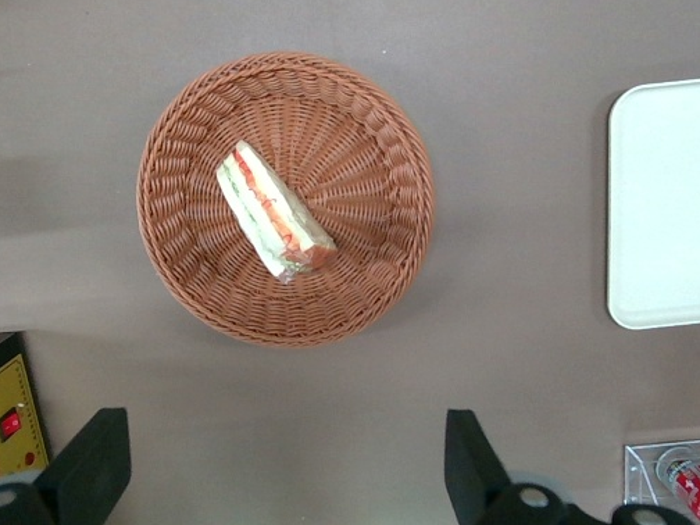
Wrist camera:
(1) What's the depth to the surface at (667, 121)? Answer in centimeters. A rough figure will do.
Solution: Approx. 57 cm.
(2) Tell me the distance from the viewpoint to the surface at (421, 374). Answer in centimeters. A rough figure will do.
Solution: Approx. 64 cm.
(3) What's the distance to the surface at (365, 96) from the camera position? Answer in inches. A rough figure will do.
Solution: Approx. 20 in.
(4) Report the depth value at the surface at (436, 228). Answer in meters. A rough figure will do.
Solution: Approx. 0.59 m.
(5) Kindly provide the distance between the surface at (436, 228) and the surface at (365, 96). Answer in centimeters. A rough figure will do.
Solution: Approx. 17 cm.
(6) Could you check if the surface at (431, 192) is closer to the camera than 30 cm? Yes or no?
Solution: No.
